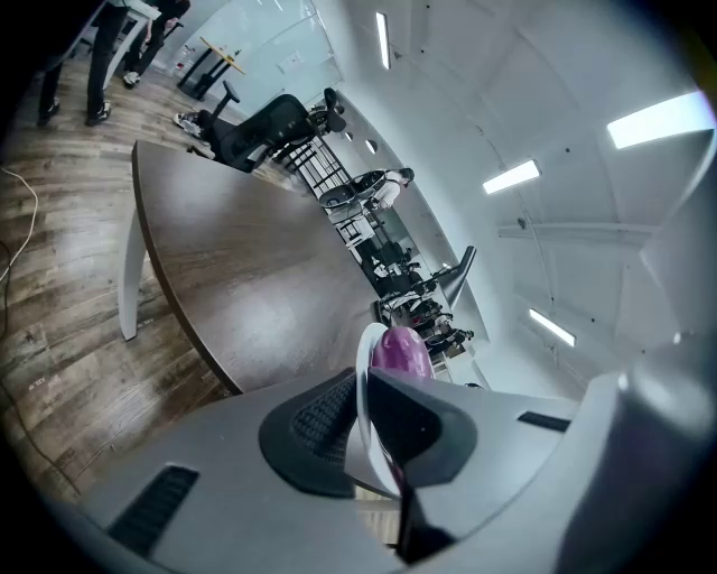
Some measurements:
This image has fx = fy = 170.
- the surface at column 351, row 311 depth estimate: 0.511 m
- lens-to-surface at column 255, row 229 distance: 0.293 m
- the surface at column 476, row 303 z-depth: 4.077 m
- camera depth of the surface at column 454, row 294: 0.621 m
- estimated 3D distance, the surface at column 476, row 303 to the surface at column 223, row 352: 5.152 m
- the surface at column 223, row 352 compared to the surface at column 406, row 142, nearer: The surface at column 223, row 352
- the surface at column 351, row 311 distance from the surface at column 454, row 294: 0.416 m
